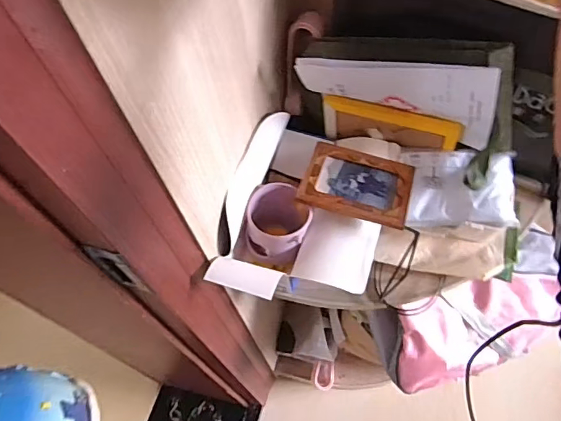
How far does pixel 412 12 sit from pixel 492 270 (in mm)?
401

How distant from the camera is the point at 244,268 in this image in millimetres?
649

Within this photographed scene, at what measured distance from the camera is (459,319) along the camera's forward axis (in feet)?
2.73

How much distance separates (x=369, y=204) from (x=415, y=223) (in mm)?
90

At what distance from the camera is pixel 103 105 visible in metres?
0.40

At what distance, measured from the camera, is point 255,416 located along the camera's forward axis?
1323mm

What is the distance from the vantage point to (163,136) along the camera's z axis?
0.47m

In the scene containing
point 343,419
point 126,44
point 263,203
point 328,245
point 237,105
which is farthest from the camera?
point 343,419

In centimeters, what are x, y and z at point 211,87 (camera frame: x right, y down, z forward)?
(-7.3, -13.8, 54.7)

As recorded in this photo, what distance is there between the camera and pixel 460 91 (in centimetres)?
59.1

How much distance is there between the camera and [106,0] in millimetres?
359

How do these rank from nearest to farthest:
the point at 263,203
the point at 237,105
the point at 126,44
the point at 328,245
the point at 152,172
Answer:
the point at 126,44 → the point at 152,172 → the point at 237,105 → the point at 328,245 → the point at 263,203

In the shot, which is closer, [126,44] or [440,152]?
[126,44]

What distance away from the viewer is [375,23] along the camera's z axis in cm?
69.1

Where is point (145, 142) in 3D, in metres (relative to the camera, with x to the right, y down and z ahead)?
(-0.116, -0.061, 0.450)

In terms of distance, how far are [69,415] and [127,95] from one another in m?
0.24

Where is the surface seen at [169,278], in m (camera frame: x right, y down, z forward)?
(-0.126, 0.079, 0.603)

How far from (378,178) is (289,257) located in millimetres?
179

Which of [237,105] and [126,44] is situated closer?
[126,44]

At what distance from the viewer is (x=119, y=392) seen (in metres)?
1.39

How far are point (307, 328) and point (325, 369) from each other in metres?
0.16

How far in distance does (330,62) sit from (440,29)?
0.559 ft

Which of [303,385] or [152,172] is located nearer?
[152,172]
